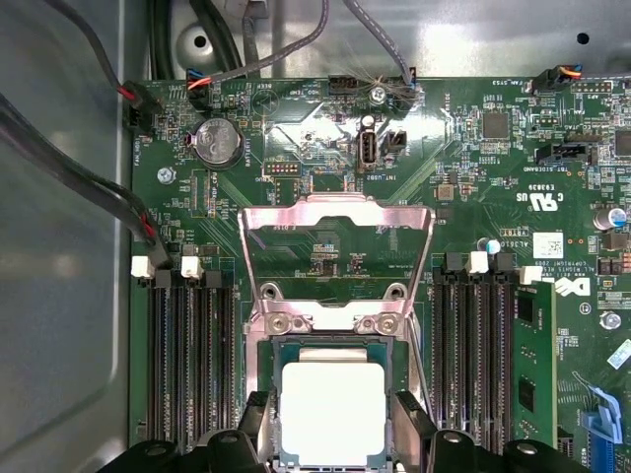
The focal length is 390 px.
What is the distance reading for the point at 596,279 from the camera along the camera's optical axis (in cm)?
16.9

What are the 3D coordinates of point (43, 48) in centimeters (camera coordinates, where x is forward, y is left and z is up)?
(12.4, 8.7, 6.2)

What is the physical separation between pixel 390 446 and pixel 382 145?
131 mm

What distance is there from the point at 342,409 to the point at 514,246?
0.10 meters

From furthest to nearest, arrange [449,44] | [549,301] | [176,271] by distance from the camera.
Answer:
[449,44]
[176,271]
[549,301]

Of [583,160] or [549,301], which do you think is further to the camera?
[583,160]

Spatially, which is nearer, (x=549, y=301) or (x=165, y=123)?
(x=549, y=301)

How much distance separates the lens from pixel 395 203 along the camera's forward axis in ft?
0.56

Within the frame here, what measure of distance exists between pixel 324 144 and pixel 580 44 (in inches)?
5.27

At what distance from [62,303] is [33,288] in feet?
0.05

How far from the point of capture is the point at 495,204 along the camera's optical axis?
0.17m

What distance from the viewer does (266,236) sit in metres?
0.17

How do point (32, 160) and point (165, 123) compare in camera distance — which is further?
point (165, 123)

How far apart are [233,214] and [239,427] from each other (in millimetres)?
90

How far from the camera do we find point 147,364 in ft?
0.56

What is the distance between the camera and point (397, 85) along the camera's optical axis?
0.16m

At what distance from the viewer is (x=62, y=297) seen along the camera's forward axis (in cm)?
13.3

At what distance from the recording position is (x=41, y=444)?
0.408 feet

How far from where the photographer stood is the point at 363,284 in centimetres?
17.1

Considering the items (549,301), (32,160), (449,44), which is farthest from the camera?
(449,44)

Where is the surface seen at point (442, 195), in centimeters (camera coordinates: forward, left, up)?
(17.1, -5.5, 2.0)

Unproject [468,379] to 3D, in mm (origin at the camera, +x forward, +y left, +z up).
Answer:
(166, -66, -59)

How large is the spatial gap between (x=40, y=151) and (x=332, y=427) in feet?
0.47
